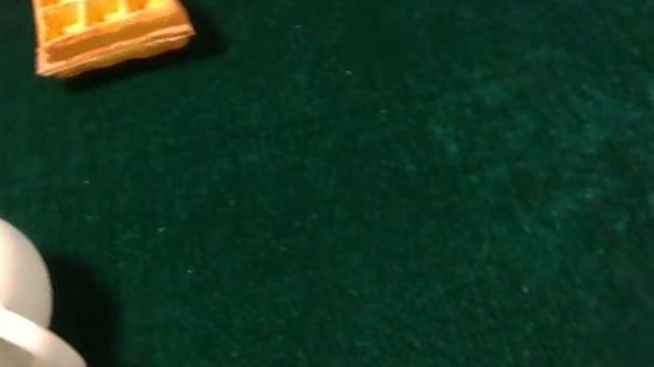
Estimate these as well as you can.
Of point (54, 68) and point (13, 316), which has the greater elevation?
Point (13, 316)
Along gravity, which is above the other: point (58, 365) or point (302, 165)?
Point (58, 365)
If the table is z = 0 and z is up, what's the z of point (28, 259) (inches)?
Roughly 1.7 inches
